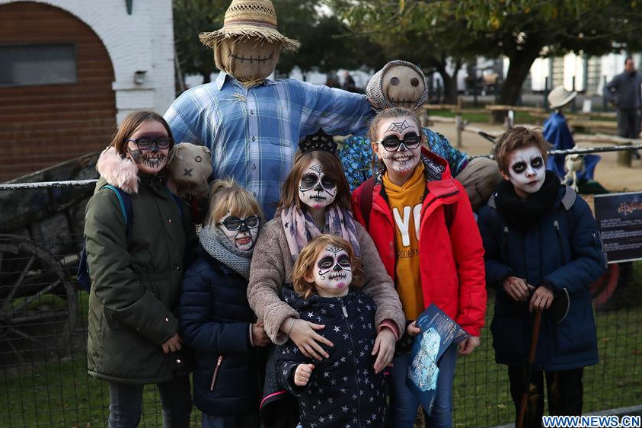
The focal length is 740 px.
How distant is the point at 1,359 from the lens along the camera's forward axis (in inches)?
213

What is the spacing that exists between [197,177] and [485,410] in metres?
2.69

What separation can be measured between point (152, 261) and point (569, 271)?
1.89m

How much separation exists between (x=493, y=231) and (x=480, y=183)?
45cm

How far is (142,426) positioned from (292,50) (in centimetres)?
259

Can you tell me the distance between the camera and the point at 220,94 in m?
3.66

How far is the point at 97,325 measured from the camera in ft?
10.5

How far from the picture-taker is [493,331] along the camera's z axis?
3.72m

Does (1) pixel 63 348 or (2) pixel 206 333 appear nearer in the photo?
(2) pixel 206 333

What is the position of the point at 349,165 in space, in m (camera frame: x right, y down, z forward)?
(0.15, -0.24, 3.74)

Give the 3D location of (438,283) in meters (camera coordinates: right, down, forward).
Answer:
(0.50, 0.30, 3.18)

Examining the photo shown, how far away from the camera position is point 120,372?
316cm

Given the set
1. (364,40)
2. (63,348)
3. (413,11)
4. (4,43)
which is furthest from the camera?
(364,40)

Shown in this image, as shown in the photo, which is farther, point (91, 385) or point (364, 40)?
point (364, 40)

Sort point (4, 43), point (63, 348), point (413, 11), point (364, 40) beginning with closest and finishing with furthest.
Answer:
point (63, 348)
point (413, 11)
point (4, 43)
point (364, 40)

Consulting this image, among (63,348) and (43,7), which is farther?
(43,7)

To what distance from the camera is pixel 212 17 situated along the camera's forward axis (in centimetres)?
2591

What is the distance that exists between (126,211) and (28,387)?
277 cm

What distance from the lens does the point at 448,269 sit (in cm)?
320

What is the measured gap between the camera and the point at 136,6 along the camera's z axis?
11.0 metres

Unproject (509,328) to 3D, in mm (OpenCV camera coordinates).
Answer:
(915, 558, 3611)

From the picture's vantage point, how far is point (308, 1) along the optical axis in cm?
3583

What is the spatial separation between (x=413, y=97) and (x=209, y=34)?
107 cm
